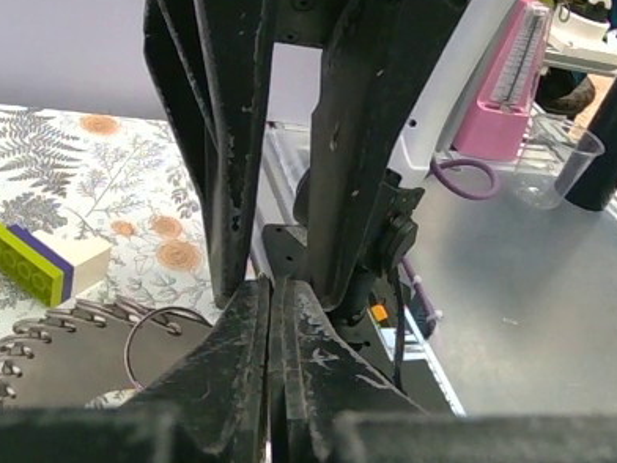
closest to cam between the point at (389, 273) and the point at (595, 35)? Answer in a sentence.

Of the point at (389, 273) and the point at (595, 35), the camera is closer to the point at (389, 273).

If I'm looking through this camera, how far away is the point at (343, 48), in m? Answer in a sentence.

Looking through the camera, the point at (343, 48) is about 0.163 meters away.

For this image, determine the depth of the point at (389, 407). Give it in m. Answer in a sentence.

Measured from the camera, the point at (389, 407) is 0.077 meters away.

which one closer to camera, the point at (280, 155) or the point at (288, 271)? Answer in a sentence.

Between the point at (288, 271) and the point at (280, 155), the nearer to the camera turns out to be the point at (288, 271).

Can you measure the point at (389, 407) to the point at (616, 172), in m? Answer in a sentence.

Going straight from the point at (389, 407) to the point at (616, 172) covers 0.849 meters.

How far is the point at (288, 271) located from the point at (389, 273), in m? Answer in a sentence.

Measured point to point, the point at (288, 271) and the point at (389, 273) are 0.109 meters apart.

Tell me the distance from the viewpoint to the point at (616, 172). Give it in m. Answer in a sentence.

From the lens, the point at (616, 172) is about 0.836 meters away.

